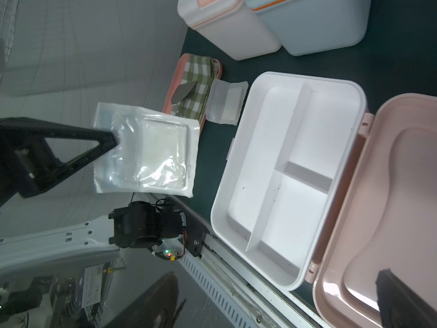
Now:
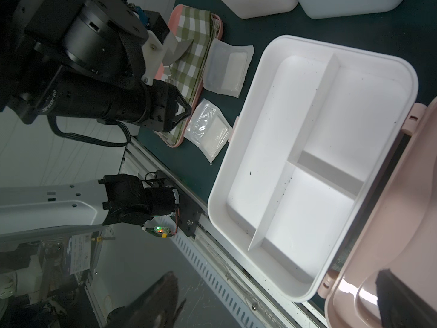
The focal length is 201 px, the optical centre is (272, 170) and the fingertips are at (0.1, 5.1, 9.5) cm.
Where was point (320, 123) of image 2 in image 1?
[299, 137]
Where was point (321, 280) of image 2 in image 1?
[307, 267]
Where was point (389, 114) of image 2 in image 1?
[347, 124]
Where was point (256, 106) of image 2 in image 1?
[248, 129]
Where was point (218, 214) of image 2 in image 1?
[220, 225]
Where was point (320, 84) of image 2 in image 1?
[296, 106]
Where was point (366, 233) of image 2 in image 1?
[341, 223]
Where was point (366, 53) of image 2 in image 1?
[327, 80]
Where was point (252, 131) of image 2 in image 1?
[246, 150]
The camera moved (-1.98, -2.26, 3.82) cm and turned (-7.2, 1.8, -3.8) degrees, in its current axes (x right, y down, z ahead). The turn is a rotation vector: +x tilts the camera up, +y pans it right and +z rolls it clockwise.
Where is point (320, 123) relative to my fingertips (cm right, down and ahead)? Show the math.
Match in image 1: (299, 137)
Lens distortion: small
With the camera's turn undone = (299, 137) rotated by (7.2, -1.8, 3.8) degrees = (296, 112)
Disparity in x = 296 - 320 = -24 px
Pixels from centre = 296 - 272 = 24 px
Depth = (focal length * move right - pixels from centre * move ahead) / disparity = (201 * (-1.98) - 24 * 3.82) / (-24) = (-397.98 - 91.68) / (-24) = -489.66 / (-24) = 20.4 cm
Right of the camera: about 4.8 cm
Down from the camera: about -4.5 cm
Offset = (right, down, depth) - fingertips = (4.8, -4.5, 20.4) - (0.1, 5.1, 9.5) = (4.7, -9.6, 10.9) cm
Between the fingers? no
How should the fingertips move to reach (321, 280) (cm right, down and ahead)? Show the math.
Match in image 1: (307, 267)
Lens distortion: small
With the camera's turn undone = (307, 267) rotated by (7.2, -1.8, 3.8) degrees = (294, 239)
Disparity in y = 239 - 280 = -41 px
Pixels from centre = 239 - 170 = 69 px
Depth = (focal length * move down - pixels from centre * move ahead) / disparity = (201 * (-2.26) - 69 * 3.82) / (-41) = (-454.26 - 263.58) / (-41) = -717.84 / (-41) = 17.5 cm
Right of the camera: about 4.3 cm
Down from the camera: about 8.9 cm
Offset = (right, down, depth) - fingertips = (4.3, 8.9, 17.5) - (0.1, 5.1, 9.5) = (4.2, 3.8, 8.0) cm
Between the fingers? no
